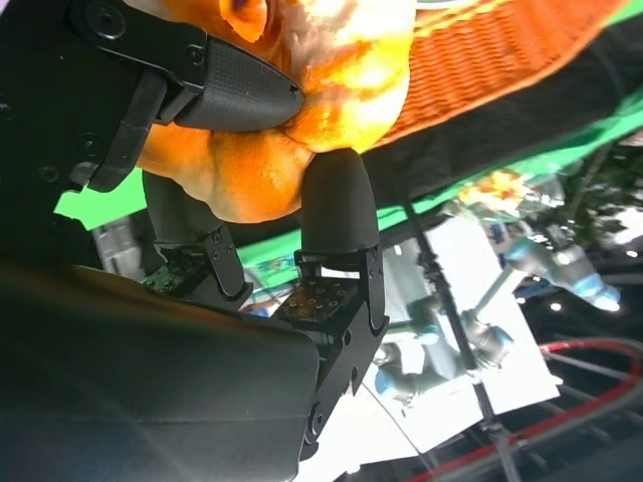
Q1. How far back from the lens is the spot at (119, 269)? A rough figure will do.
A1. 833 mm

Q2. How far back from the lens is the spot at (533, 251)? A rough figure will do.
A2. 1373 mm

Q3. How far back from the lens is the spot at (620, 110)? A rough figure will do.
A3. 885 mm

Q4. How far back from the lens is the spot at (579, 462)? A rough figure will do.
A4. 3213 mm

Q5. How far back from the lens is the spot at (136, 252)? A rough figure will do.
A5. 834 mm

Q6. How far back from the lens is the spot at (417, 224)? A rough figure will do.
A6. 903 mm

